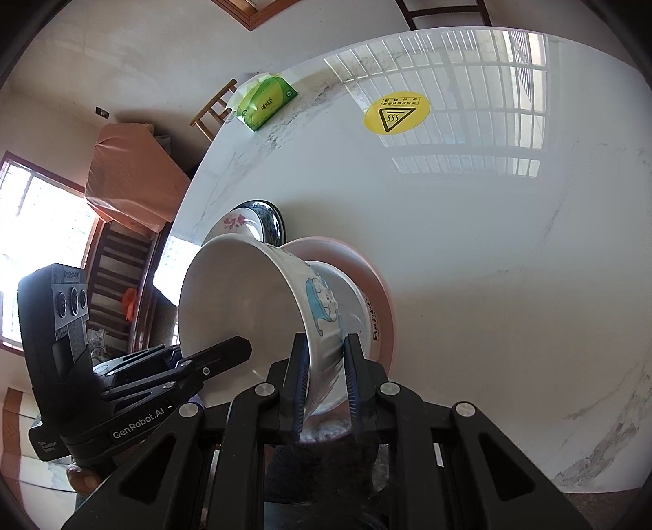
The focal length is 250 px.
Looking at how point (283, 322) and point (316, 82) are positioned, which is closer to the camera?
point (283, 322)

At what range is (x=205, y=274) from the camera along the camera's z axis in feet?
0.51

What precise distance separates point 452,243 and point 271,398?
196 mm

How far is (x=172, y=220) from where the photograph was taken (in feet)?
6.22

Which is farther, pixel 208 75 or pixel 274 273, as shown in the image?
pixel 208 75

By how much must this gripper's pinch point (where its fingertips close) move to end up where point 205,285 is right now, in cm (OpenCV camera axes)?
(-8.3, -3.0, 2.9)

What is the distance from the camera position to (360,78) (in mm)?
344

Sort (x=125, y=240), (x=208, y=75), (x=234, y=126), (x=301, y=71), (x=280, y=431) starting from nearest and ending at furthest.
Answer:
1. (x=280, y=431)
2. (x=301, y=71)
3. (x=234, y=126)
4. (x=208, y=75)
5. (x=125, y=240)

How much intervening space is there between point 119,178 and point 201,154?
2.806 feet

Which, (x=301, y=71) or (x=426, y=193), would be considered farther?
(x=301, y=71)

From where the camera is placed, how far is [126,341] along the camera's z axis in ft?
6.48

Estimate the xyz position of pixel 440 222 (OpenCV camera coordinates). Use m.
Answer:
(0.107, -0.050, 0.213)

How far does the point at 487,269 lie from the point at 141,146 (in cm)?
239.5

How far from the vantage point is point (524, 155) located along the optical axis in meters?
0.17

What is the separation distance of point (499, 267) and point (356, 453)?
207 millimetres

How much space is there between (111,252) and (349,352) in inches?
116.18

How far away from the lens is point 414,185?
9.33 inches

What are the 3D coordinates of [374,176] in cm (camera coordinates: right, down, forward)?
(5.6, -11.4, 26.8)

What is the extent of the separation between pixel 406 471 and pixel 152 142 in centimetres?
242.1

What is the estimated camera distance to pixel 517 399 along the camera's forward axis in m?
0.14

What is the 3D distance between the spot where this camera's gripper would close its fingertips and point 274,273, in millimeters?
62

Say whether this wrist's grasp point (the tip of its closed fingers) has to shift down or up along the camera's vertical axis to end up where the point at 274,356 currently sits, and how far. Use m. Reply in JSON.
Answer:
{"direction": "down", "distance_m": 0.021}

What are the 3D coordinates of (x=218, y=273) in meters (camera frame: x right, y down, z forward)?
(-0.071, -0.002, 0.157)

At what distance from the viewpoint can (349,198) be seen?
0.28 m

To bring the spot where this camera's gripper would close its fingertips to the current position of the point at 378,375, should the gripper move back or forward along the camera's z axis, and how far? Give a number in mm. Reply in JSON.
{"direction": "back", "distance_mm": 41}

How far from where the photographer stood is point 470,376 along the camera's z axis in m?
0.16

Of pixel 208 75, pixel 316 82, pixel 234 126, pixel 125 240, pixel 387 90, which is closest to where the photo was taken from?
pixel 387 90
